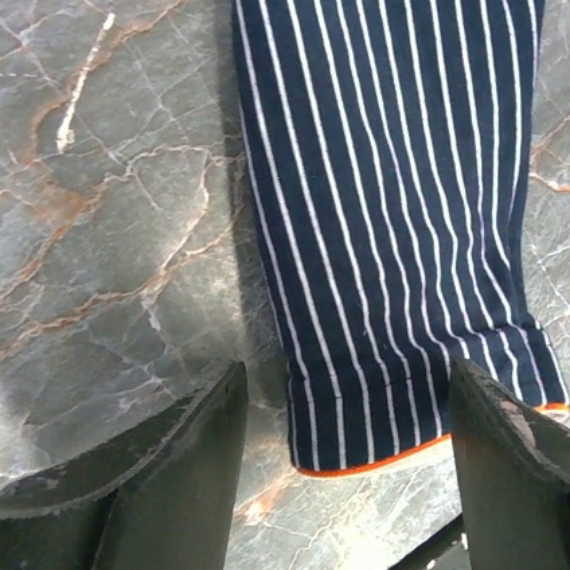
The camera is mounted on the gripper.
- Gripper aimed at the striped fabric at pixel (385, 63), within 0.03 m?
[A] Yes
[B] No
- B
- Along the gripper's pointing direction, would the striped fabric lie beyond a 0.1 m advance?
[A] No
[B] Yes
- A
